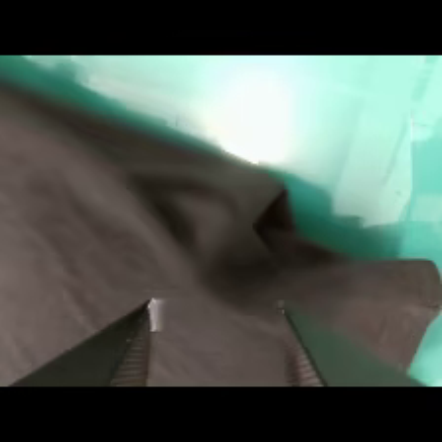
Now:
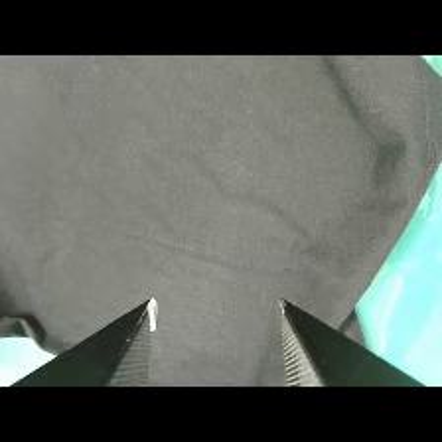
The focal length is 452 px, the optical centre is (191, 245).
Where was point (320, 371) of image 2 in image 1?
on the gripper
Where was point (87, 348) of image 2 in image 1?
on the gripper
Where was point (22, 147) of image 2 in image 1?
out of view
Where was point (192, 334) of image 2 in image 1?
out of view
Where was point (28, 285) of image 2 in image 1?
out of view
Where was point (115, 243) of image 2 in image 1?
out of view
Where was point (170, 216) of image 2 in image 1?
out of view
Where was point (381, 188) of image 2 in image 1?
out of view
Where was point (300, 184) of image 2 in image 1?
out of view
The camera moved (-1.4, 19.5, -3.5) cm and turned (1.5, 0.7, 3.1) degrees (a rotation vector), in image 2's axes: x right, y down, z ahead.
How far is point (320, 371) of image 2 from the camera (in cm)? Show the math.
In image 1: it moves with the camera, so can't triangulate
Depth ≈ 11.8 cm
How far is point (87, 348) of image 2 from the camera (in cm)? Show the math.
In image 1: it moves with the camera, so can't triangulate
Depth ≈ 12.5 cm
